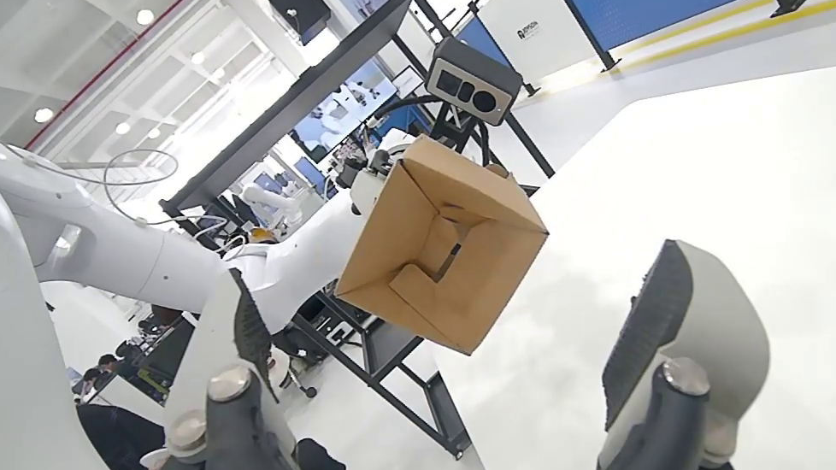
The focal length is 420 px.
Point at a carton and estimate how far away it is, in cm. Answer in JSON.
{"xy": [450, 238], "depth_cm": 22.7}
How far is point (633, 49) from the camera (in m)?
3.322
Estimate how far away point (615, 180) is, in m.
0.620
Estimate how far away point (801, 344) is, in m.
0.281
